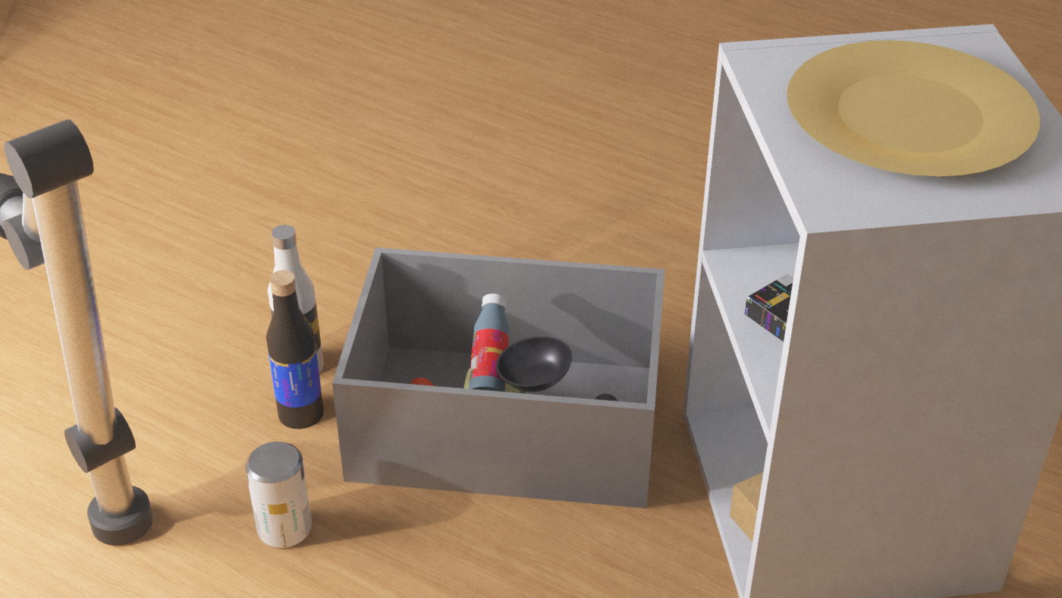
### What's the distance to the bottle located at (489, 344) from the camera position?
The bottle located at (489, 344) sits about 1.80 meters away.

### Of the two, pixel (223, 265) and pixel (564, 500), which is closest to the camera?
Pixel (564, 500), it seems.

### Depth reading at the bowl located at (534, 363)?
1.81 meters, roughly.

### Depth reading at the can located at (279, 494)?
Around 1.68 meters.

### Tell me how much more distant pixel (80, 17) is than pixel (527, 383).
Approximately 0.92 meters.

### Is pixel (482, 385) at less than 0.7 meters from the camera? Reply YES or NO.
NO.

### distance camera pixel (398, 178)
Roughly 2.32 meters from the viewpoint.

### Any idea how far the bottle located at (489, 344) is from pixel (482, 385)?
roughly 0.06 meters

